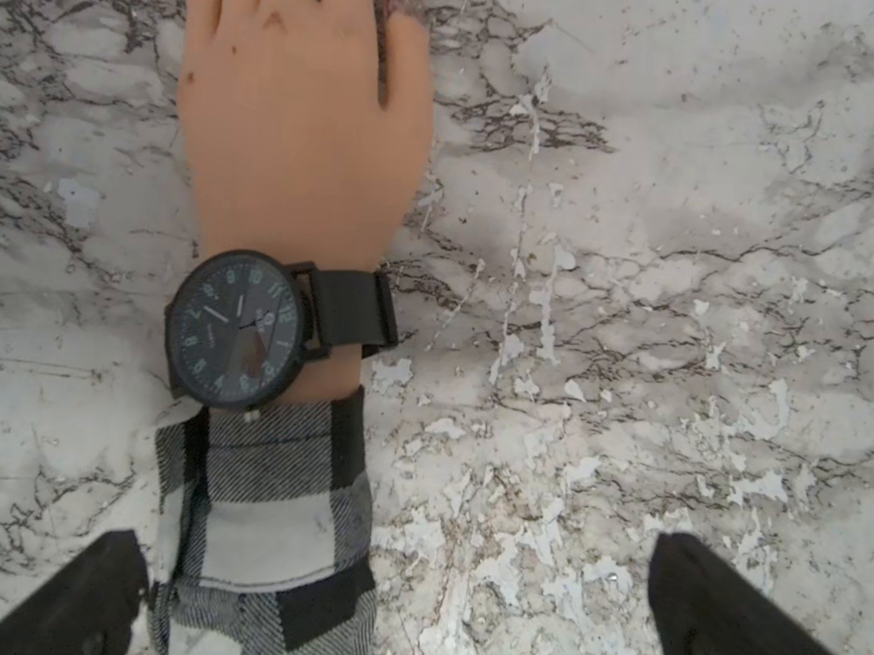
Would turning the camera left reduce the error in centring the watch?
Yes
If the watch slid sideways at a constant speed, which way, right or left, would get it out of the photo later?
Right
